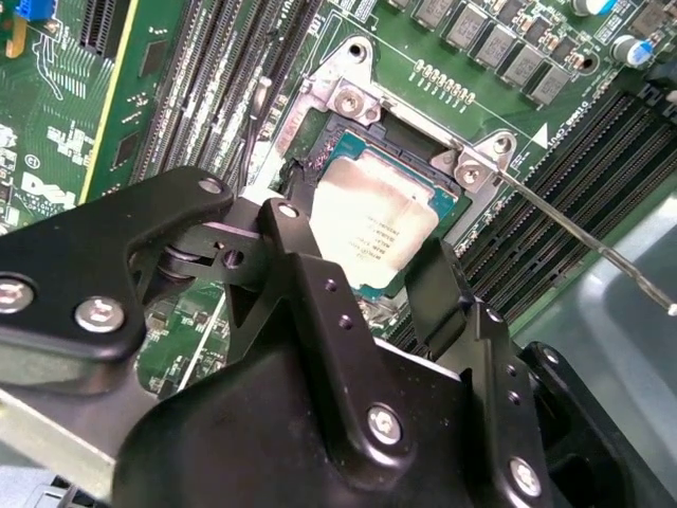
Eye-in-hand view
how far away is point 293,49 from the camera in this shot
4.9 inches
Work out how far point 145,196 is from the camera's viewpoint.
3.6 inches
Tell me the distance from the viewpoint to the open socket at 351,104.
5.1 inches
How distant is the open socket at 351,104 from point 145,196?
2.7 inches
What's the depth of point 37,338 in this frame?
2.2 inches
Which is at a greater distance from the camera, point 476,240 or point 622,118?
point 476,240
